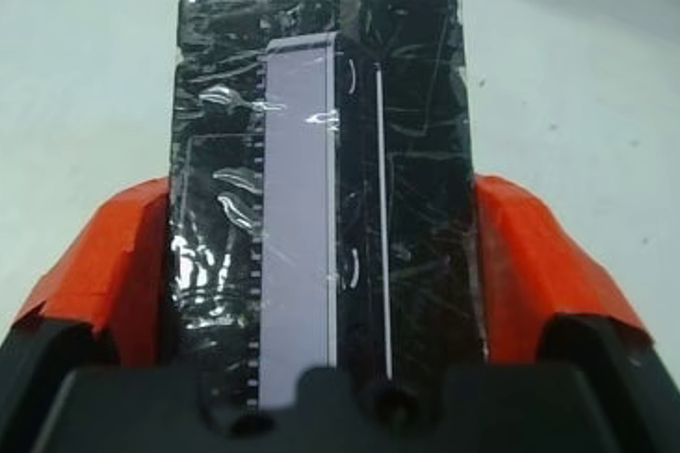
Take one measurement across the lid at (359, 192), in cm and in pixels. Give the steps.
Real span ≈ 6.0 cm
Opposite edges: (170, 203), (472, 187)
Span in pixels = √((472 − 170)² + (203 − 187)²) = 302 px
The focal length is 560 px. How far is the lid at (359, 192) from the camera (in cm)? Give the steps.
Distance = focal length × real span / span in pixels = 560 × 6.0 / 302 = 11.1 cm
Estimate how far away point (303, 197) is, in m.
0.108
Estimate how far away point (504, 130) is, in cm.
20.6
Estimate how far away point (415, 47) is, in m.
0.118
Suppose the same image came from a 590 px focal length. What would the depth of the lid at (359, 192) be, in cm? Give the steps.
Distance = focal length × real span / span in pixels = 590 × 6.0 / 302 = 11.7 cm
